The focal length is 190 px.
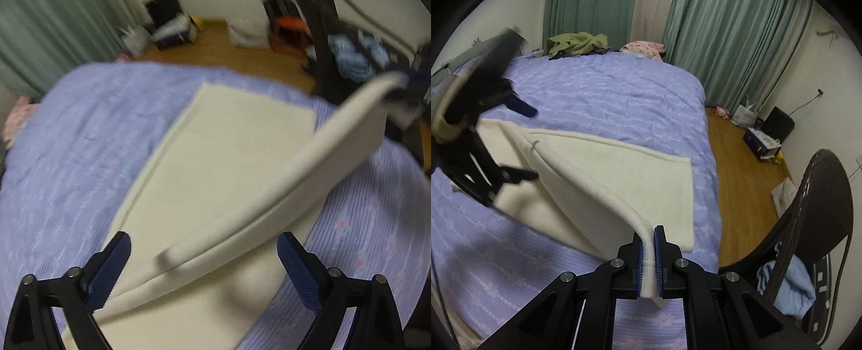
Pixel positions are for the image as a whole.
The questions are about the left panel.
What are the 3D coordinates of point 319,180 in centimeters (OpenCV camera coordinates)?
(8.1, 0.3, 13.0)

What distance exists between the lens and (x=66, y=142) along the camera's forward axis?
399mm

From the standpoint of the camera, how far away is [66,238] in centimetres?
26.8

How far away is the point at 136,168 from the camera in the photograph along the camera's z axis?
30.5 cm

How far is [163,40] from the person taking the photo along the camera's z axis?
4.621 feet

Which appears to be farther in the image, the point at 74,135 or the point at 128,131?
the point at 74,135

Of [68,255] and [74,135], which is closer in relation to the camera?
[68,255]

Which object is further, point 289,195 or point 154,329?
point 154,329

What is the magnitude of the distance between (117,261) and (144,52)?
7.255 feet

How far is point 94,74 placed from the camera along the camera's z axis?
0.57 metres

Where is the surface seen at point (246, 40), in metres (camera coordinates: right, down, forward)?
(0.266, -1.103, 1.237)

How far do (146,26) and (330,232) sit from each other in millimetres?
2461

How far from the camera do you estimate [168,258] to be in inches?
5.39

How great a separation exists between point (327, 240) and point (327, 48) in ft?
1.27

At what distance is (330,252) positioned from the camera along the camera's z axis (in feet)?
0.64

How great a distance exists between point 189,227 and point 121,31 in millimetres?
2275

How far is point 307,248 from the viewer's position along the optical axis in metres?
0.20
